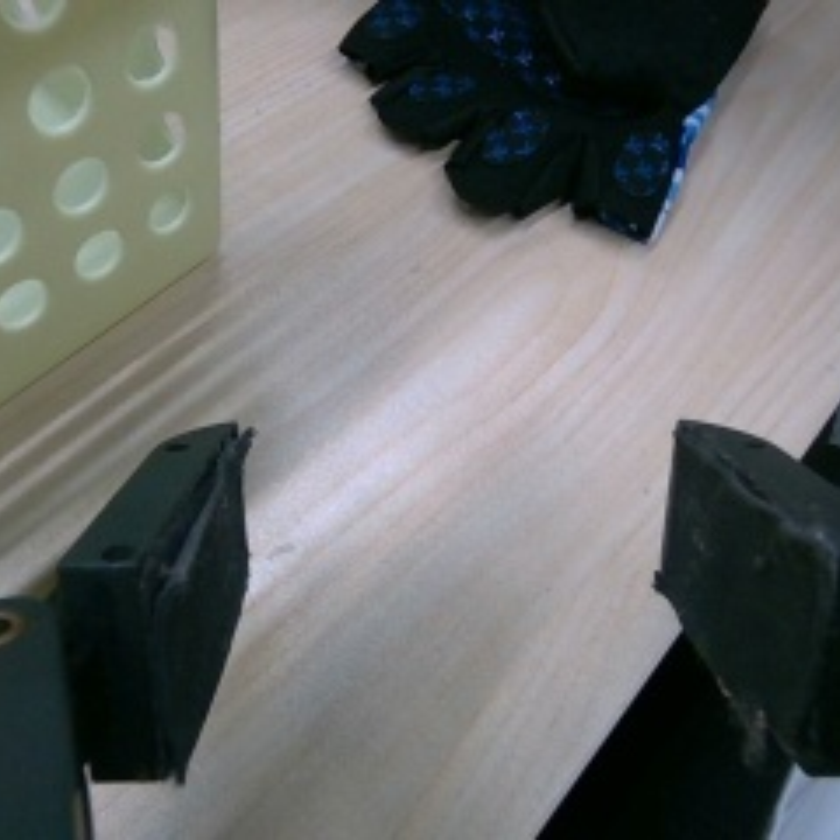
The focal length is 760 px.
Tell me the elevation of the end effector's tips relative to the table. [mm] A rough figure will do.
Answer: 24
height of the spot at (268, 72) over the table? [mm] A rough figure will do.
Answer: 0
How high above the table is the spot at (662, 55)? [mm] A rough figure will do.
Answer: 17
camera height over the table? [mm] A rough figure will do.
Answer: 125
